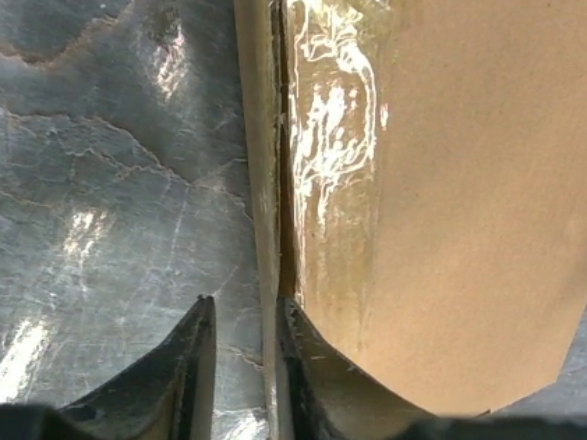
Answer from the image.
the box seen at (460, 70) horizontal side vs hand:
right
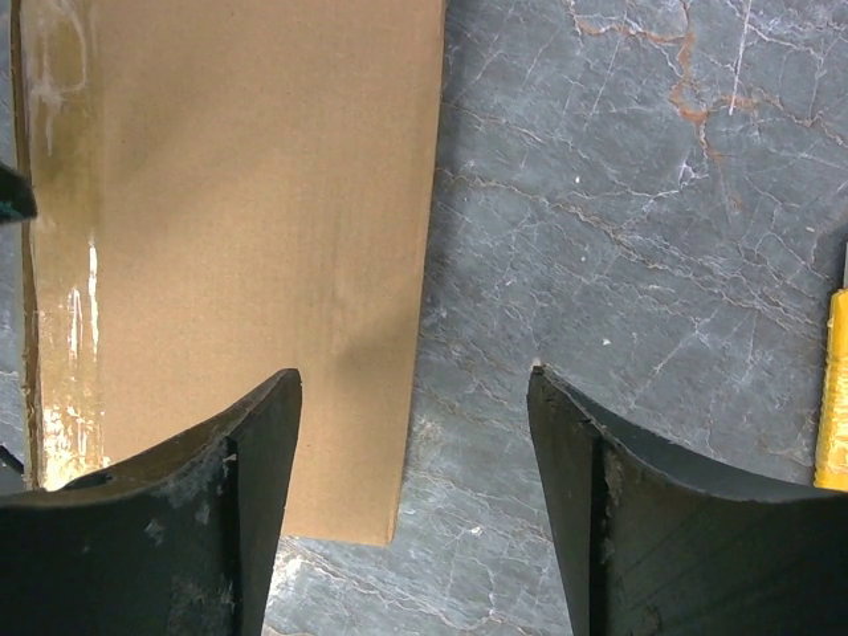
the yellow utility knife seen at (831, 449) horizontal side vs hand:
right
